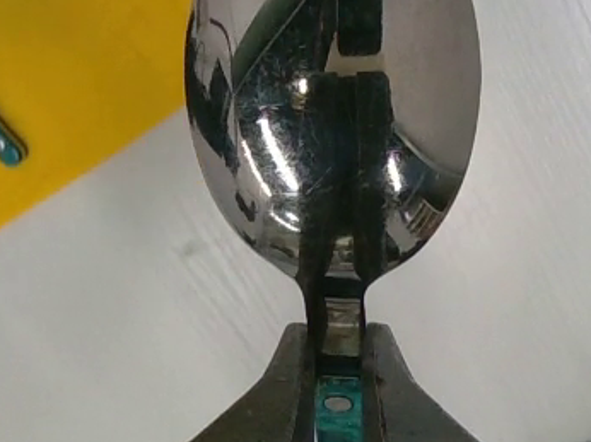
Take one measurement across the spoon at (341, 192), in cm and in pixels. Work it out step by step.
Physical size ≈ 4.7 cm
Edges: (210, 192), (456, 192)
Size in pixels = 456 - 210 = 246 px
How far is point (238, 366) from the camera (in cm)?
33.9
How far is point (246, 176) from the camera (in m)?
0.123
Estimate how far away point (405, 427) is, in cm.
8.8
